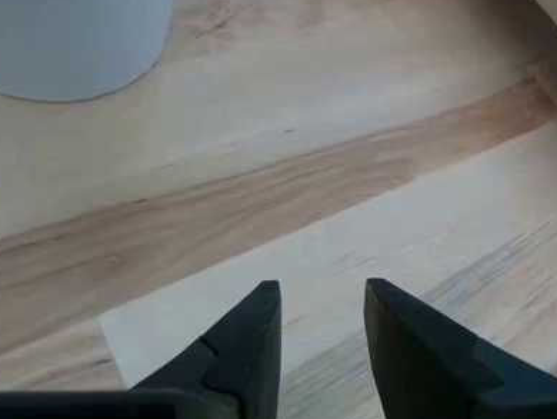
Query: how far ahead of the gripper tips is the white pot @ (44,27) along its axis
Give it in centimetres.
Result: 4.7
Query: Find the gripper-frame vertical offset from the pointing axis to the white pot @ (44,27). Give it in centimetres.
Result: up: 6.2
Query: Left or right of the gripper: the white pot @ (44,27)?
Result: left
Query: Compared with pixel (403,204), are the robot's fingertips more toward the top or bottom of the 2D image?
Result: bottom
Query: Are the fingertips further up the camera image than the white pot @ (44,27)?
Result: no
